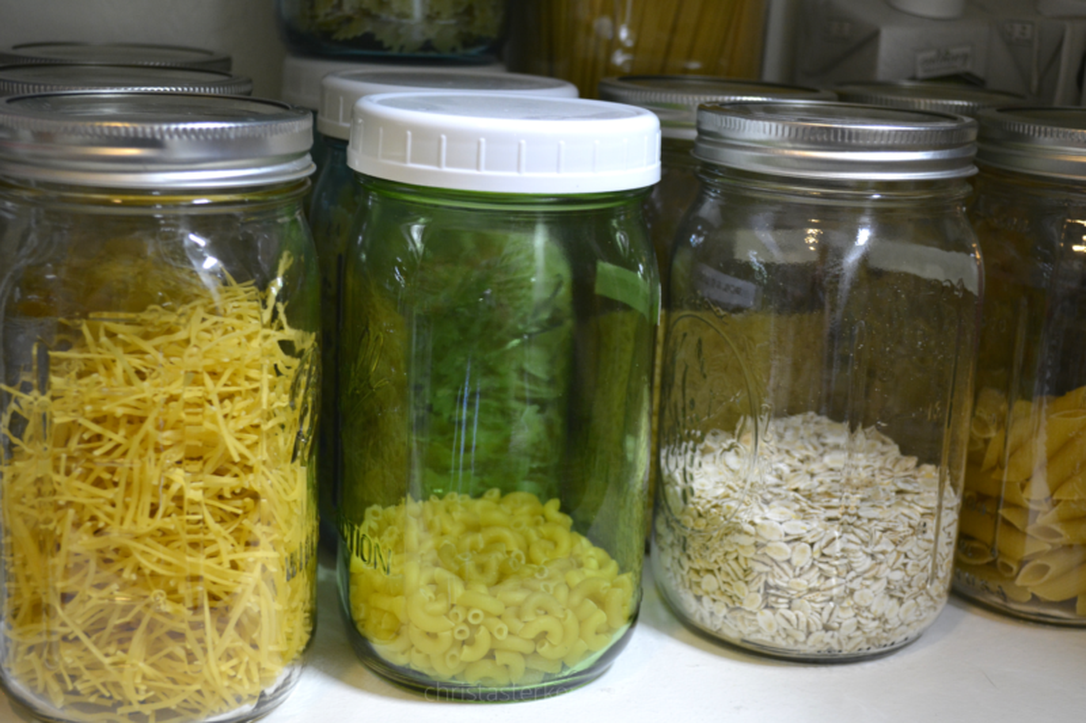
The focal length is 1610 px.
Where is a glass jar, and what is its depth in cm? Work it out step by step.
Position in the image: (494, 391)
Edges: (486, 696), (507, 98)
Size in pixels = sqrt((507 - 486)^2 + (696 - 98)^2) = 598 px
Real size: about 18.3 cm
Depth = focal length * real size / size in pixels = 1610 * 18.3 / 598 = 49.3 cm
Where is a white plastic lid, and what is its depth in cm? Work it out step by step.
Position in the image: (505, 144)
Edges: (350, 136), (657, 149)
Size in pixels = sqrt((657 - 350)^2 + (149 - 136)^2) = 307 px
Real size: about 8.7 cm
Depth = focal length * real size / size in pixels = 1610 * 8.7 / 307 = 45.6 cm
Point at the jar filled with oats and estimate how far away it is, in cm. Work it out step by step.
Position in the image: (816, 379)
Edges: (796, 655), (840, 106)
Size in pixels = sqrt((840 - 796)^2 + (655 - 106)^2) = 551 px
Real size: about 17.8 cm
Depth = focal length * real size / size in pixels = 1610 * 17.8 / 551 = 52.0 cm
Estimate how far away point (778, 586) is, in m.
0.517
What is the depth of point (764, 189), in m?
0.512
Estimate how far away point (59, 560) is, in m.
0.461
